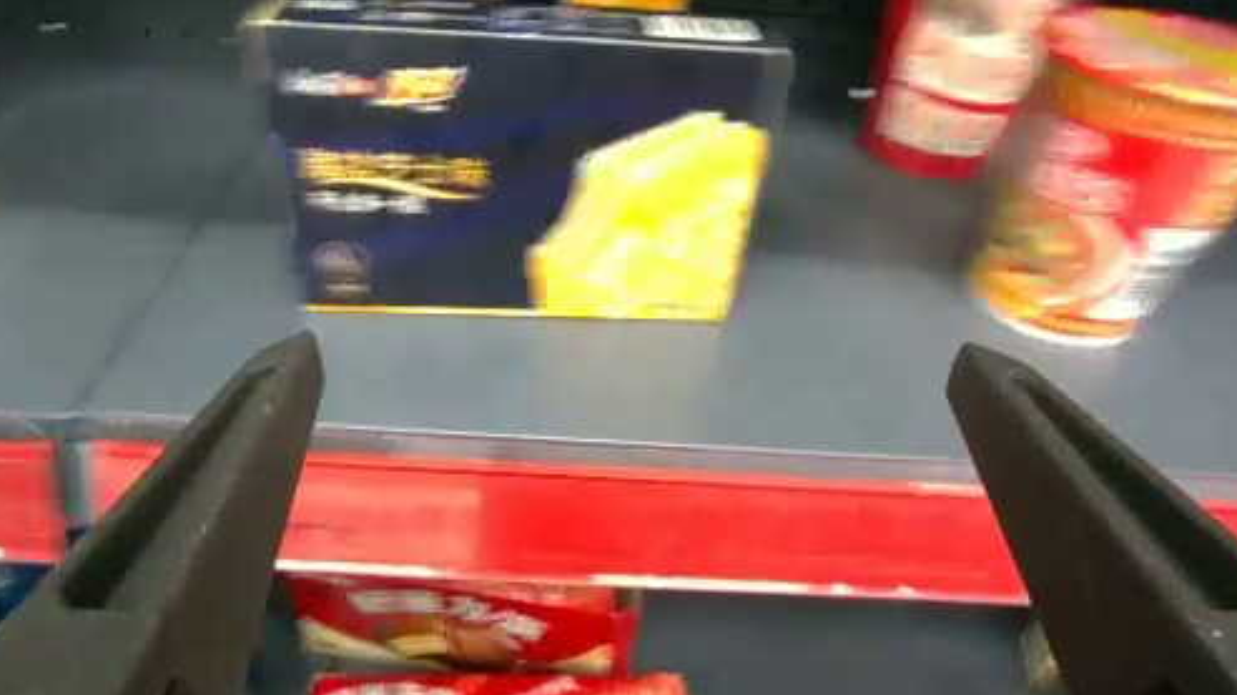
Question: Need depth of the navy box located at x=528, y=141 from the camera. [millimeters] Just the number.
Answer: 259

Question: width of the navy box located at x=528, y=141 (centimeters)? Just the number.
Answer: 10.2

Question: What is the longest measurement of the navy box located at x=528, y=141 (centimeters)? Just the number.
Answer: 15.5

